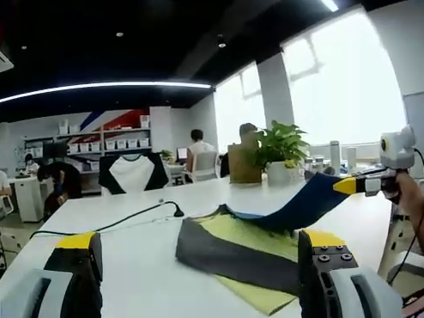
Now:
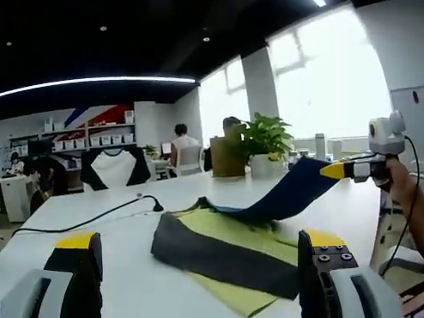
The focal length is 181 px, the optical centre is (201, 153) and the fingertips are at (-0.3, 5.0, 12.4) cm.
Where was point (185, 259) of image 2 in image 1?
[209, 263]
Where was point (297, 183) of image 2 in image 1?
[312, 196]
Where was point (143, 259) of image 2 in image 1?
[167, 262]
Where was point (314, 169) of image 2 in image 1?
[328, 185]
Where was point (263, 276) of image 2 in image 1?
[283, 278]
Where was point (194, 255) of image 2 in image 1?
[217, 259]
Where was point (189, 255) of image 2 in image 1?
[212, 259]
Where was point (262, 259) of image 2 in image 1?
[281, 263]
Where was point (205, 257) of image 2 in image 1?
[228, 260]
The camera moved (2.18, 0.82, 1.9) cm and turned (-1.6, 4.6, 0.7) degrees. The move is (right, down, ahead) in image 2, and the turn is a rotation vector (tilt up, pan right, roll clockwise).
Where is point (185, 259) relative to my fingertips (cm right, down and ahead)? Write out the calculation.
Same point in image 1: (209, 263)
Lens distortion: too large to triangulate
Depth by eye ≈ 28.0 cm
Right of the camera ≈ -2.8 cm
Down from the camera ≈ 18.8 cm
Offset = (right, down, depth) − fingertips = (-2.8, 18.8, 28.0) − (-0.3, 5.0, 12.4) = (-2.5, 13.8, 15.6) cm
Between the fingers? no
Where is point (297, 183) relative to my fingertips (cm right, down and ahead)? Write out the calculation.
Same point in image 1: (312, 196)
Lens distortion: too large to triangulate
Depth by eye ≈ 30.5 cm
Right of the camera ≈ 18.1 cm
Down from the camera ≈ 5.6 cm
Offset = (right, down, depth) − fingertips = (18.1, 5.6, 30.5) − (-0.3, 5.0, 12.4) = (18.4, 0.6, 18.1) cm
Between the fingers? no
